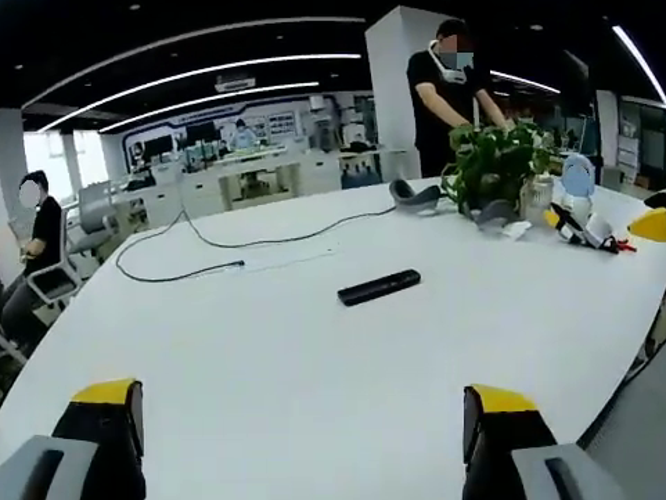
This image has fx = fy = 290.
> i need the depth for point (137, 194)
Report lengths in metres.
2.232
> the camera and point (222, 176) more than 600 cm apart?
no
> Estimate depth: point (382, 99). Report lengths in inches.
110.9
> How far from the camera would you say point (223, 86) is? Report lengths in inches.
164.4
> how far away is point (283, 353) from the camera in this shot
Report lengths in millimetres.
369
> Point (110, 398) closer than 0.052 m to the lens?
no
